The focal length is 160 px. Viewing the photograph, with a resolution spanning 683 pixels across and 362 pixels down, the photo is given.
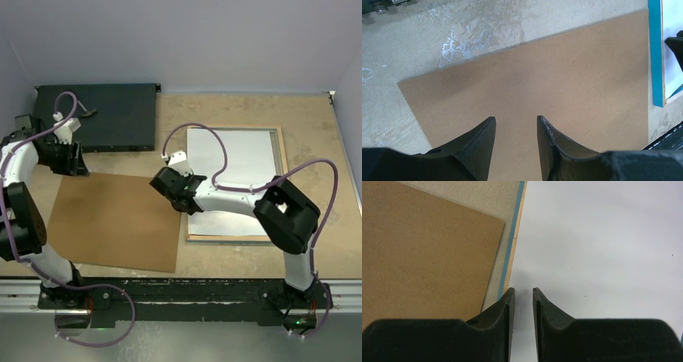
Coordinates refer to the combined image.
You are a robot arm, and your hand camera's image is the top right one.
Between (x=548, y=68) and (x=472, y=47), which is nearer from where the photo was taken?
(x=472, y=47)

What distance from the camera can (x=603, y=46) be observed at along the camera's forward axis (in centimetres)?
27.2

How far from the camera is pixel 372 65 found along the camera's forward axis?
17.3 centimetres

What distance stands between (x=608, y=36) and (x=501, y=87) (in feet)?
0.65

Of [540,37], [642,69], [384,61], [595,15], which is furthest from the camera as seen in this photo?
[642,69]

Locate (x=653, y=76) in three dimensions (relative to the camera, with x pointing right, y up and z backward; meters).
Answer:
(0.265, 0.033, -0.333)

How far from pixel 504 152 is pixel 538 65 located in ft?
0.47

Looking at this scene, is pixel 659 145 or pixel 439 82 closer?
pixel 439 82

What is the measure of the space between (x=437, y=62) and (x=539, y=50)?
134 mm

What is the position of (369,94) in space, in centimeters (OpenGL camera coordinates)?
(-17.2, -0.3, -17.8)

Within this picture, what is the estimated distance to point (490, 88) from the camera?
0.22 metres

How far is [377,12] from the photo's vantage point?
14.9cm

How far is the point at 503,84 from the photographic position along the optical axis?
0.23 m

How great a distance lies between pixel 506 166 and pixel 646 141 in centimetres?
34.3

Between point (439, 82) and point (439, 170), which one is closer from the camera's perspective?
point (439, 170)

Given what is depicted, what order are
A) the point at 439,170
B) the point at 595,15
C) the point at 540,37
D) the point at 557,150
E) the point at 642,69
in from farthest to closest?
the point at 642,69 > the point at 595,15 > the point at 540,37 > the point at 557,150 > the point at 439,170

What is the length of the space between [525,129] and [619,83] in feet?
0.65

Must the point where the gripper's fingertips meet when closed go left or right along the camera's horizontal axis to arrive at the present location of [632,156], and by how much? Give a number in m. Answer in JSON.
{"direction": "right", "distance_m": 0.030}

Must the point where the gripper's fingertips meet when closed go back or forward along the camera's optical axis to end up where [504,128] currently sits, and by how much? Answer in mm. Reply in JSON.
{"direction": "forward", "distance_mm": 96}

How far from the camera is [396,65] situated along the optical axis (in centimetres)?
18.0

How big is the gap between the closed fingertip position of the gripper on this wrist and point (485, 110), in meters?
0.09

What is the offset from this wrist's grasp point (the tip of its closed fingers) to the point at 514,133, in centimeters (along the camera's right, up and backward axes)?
(-0.8, -4.0, -10.4)

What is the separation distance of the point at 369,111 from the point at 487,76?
0.451 ft

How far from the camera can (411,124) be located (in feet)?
0.66

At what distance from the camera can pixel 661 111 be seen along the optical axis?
384 mm

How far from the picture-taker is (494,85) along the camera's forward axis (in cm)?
22.3

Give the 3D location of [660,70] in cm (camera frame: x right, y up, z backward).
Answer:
(26.8, 4.3, -31.9)
